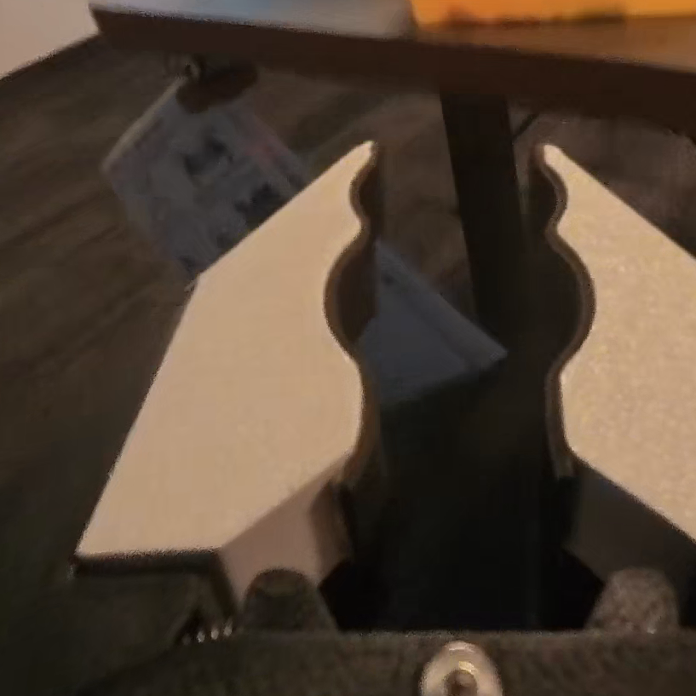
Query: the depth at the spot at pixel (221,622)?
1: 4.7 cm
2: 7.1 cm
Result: 2
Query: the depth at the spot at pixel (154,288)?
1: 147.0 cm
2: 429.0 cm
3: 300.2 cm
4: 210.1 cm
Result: 1
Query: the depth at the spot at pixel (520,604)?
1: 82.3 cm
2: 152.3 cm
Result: 1
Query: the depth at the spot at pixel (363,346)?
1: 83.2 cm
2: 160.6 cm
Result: 1
